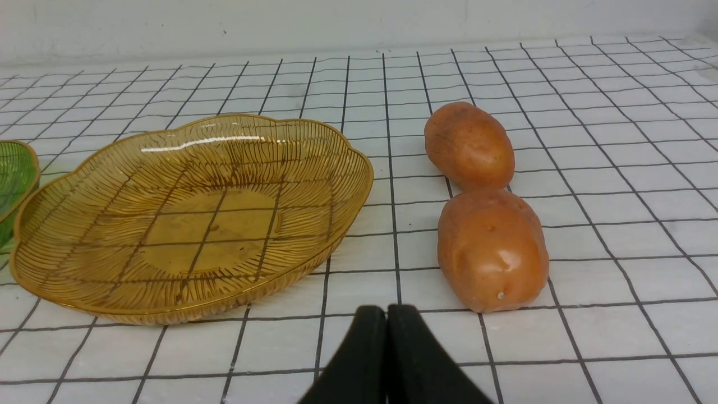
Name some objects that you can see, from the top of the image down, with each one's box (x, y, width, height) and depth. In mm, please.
1. brown potato: [424, 102, 91, 89]; 389 mm
2. amber plastic basket: [10, 114, 363, 210]; 415 mm
3. green plastic basket: [0, 141, 41, 111]; 452 mm
4. brown potato: [438, 189, 111, 124]; 282 mm

